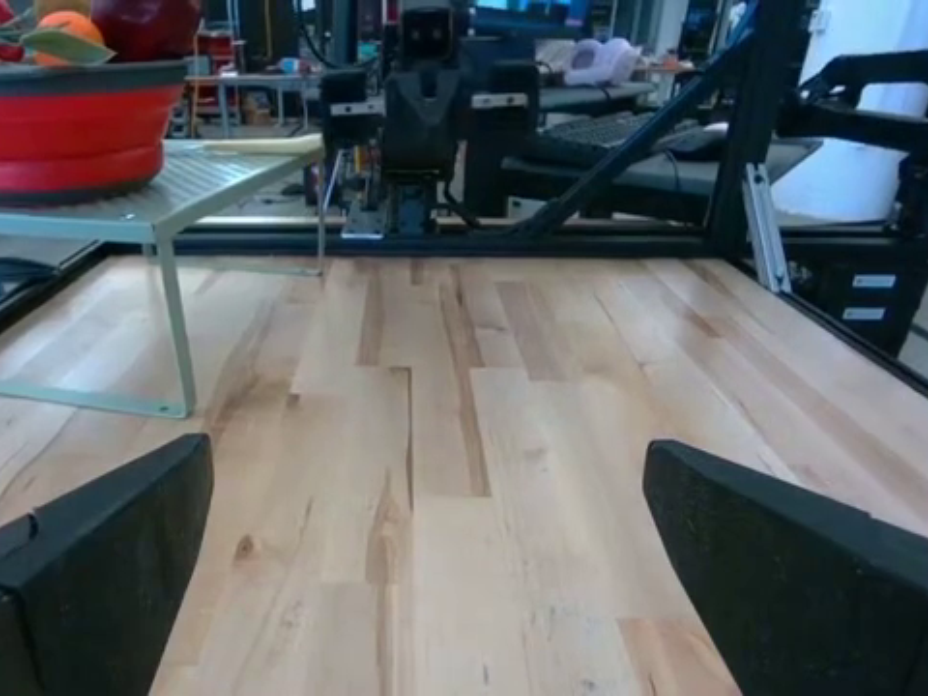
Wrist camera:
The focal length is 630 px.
Q: Gripper-to-red bowl at pixel 41,136 alignment offset, please.
A: 22.3 cm to the left, 5.1 cm up
Q: how far do I still have to push forward to be even with the red bowl at pixel 41,136
A: approximately 32.0 cm
